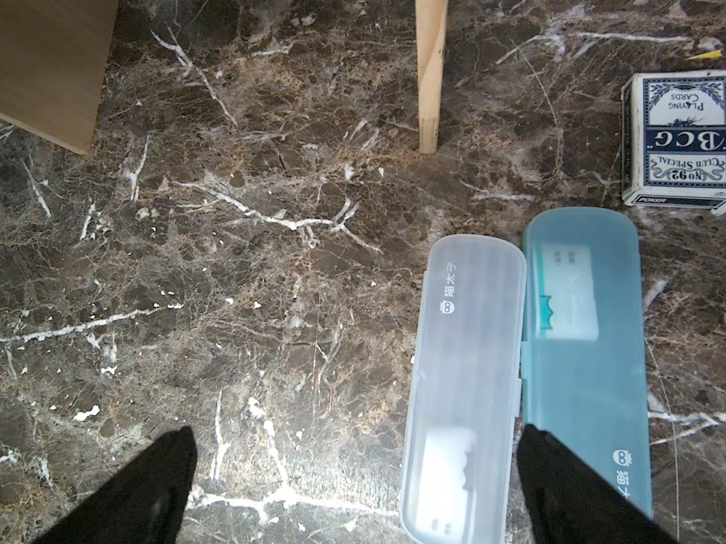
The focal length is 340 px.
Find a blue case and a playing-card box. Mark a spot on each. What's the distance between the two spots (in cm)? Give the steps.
Blue case: at (588, 333), depth ≈ 24.4 cm
Playing-card box: at (682, 141), depth ≈ 24.7 cm
Difference across the image ≈ 14.8 cm
Depth difference = 24.7 - 24.4 = 0.3 cm
Distance = √(difference across the image² + depth difference²) = √(14.8² + 0.3²) = 14.8 cm
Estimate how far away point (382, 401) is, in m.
0.28
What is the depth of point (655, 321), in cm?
25.0
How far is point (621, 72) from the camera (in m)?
0.28
